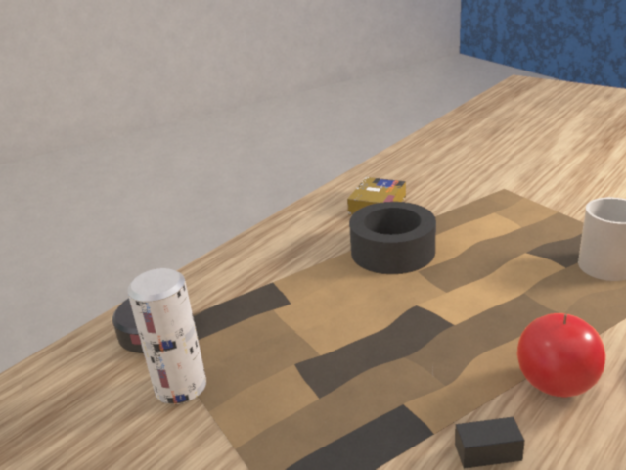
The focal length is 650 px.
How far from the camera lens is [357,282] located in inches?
32.32

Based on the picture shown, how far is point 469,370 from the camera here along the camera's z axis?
662mm

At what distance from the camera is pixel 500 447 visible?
21.53 inches

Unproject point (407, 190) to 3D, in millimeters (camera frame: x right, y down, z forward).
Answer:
(153, -72, 1043)

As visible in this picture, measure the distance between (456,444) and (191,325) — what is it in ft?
0.886

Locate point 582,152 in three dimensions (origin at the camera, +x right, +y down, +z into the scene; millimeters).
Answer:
(471, -145, 1119)

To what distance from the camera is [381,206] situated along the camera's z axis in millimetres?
895

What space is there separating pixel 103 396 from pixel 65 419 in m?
0.043

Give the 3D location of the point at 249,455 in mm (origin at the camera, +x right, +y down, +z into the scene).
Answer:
(-57, 201, 589)

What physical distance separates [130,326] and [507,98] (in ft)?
3.308

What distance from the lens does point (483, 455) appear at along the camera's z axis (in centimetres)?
55.0

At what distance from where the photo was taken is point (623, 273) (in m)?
0.772

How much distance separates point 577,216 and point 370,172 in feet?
1.153

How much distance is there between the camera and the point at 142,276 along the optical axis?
619mm

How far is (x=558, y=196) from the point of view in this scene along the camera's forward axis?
38.68 inches

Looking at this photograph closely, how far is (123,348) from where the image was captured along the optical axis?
73.7 cm
